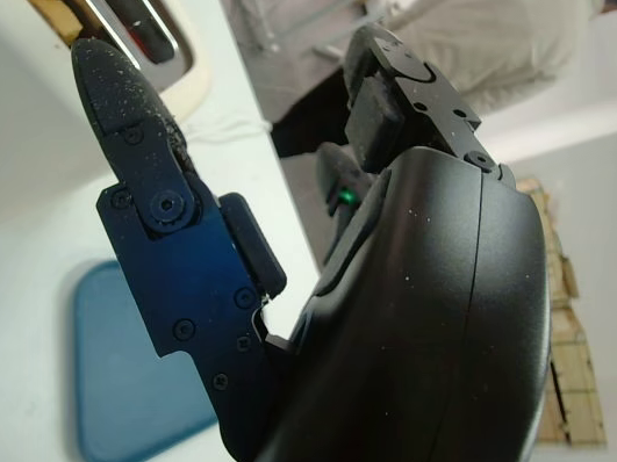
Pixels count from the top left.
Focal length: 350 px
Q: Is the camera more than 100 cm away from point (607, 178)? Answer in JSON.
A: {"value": true}
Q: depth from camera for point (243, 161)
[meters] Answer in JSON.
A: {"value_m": 0.511}
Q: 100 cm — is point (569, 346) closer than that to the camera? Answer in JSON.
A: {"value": false}
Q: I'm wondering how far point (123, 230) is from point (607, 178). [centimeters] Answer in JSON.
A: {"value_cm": 334.3}
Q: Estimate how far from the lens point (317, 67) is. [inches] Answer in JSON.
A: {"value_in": 115.8}
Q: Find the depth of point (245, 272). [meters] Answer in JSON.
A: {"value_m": 0.072}
